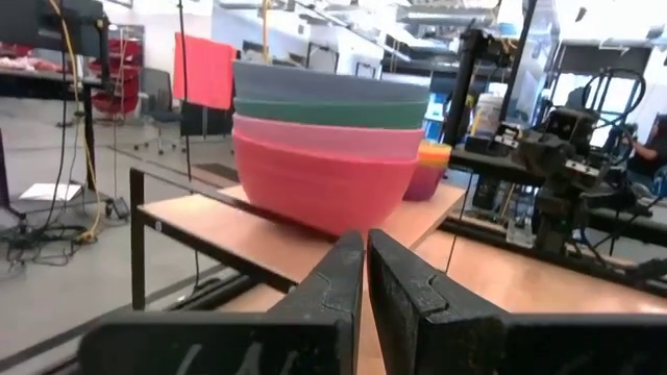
**Question:** The spot at pixel (323, 228) is how far from the camera?
(A) 0.23 meters
(B) 0.08 meters
(C) 0.16 meters
(D) 0.11 meters
**Answer:** A

**Question:** The spot at pixel (23, 329) is how far from the camera?
(A) 1.34 meters
(B) 0.66 meters
(C) 0.33 meters
(D) 0.16 meters
**Answer:** A

**Question:** The spot at pixel (530, 50) is how far from the camera?
(A) 1.54 meters
(B) 1.05 meters
(C) 0.71 meters
**Answer:** B

**Question:** The spot at pixel (20, 64) is how far from the camera?
(A) 0.96 meters
(B) 2.03 meters
**Answer:** B

